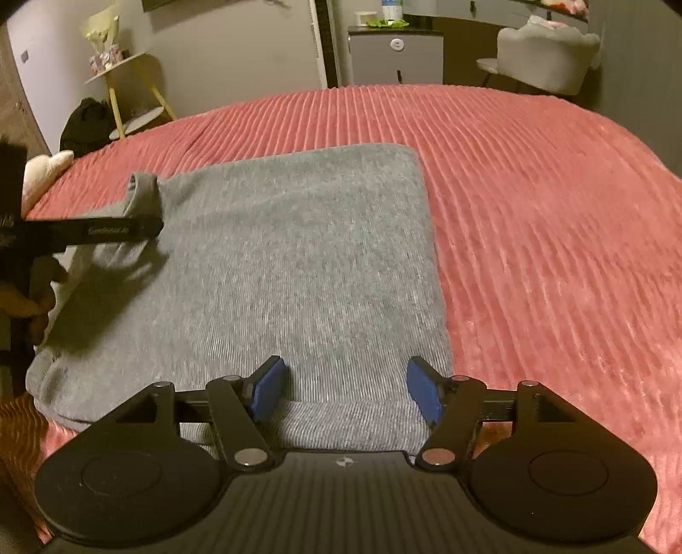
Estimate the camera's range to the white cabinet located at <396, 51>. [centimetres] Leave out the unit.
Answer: 112.9
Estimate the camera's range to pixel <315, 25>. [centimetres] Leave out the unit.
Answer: 122.5
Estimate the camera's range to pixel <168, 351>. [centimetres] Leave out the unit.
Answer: 14.9
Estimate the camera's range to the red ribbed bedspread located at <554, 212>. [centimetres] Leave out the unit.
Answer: 26.3
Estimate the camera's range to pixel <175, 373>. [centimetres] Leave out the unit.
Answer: 14.4
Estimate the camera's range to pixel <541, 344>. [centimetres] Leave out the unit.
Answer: 18.3
